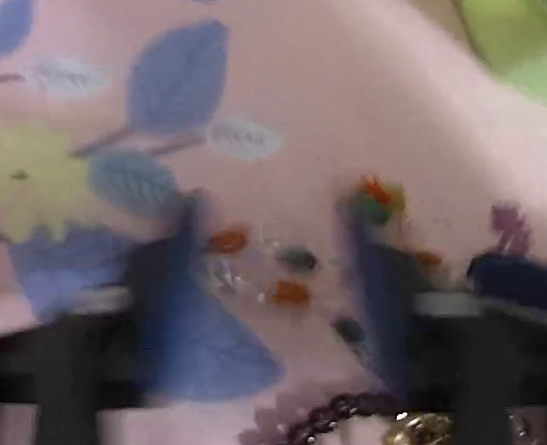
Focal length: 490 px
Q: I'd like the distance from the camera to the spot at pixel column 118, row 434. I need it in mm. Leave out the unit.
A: 103
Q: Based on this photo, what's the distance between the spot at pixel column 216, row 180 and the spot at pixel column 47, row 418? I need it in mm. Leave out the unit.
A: 88
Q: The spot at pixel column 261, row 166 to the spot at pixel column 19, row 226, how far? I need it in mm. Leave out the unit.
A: 72
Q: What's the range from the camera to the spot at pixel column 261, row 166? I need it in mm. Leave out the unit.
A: 145
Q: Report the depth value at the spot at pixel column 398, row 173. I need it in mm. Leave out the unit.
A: 169
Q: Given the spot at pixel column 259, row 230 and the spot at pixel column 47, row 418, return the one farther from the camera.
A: spot at pixel column 259, row 230
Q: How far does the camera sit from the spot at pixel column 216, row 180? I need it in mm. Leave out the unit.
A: 137
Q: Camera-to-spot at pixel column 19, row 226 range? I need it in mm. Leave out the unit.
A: 108
